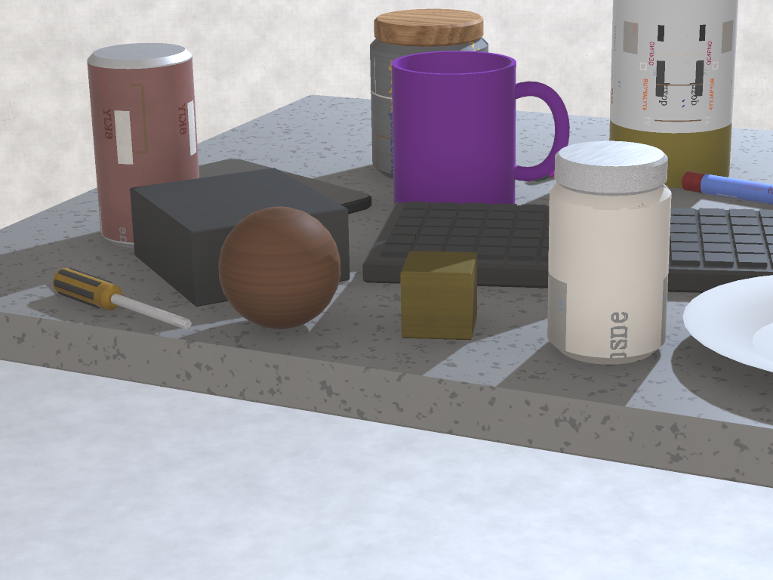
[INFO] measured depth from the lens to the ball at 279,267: 84.1 centimetres.
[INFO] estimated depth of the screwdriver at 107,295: 90.5 centimetres.
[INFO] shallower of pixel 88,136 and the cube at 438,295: The cube at 438,295.
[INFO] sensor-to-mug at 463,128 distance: 104.9 centimetres.
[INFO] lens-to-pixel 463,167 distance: 105.8 centimetres.
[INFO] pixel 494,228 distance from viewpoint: 99.7 centimetres.
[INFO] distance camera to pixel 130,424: 263.5 centimetres.
